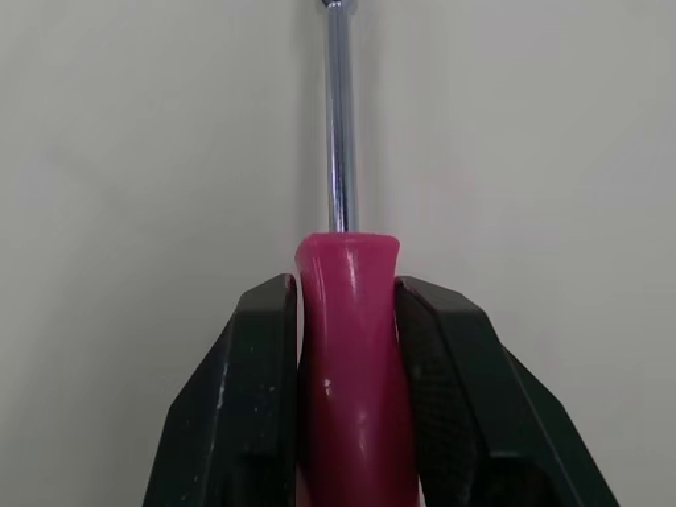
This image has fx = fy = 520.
How far is the pink screwdriver seen at [346, 460] from me, looking through this camera, in centimeters? Roughly is fine. Just the number. -> 8
Where along the depth axis is the surface at [425, 291], counting from the camera, in centimeters? Roughly is fine. Just the number. -> 9
Which one is more distant from the lens: the surface at [270, 361] or the surface at [450, 155]? -> surface at [450, 155]
does the surface at [248, 303] exceed 3.7 cm in distance from the camera -> Yes
I want to know how far the surface at [222, 423] is from the camera. Use centimeters. Roughly is fine. Just the number. -> 6
Find the depth of the surface at [415, 429]. Use centimeters. Roughly is fine. Just the number. -> 8
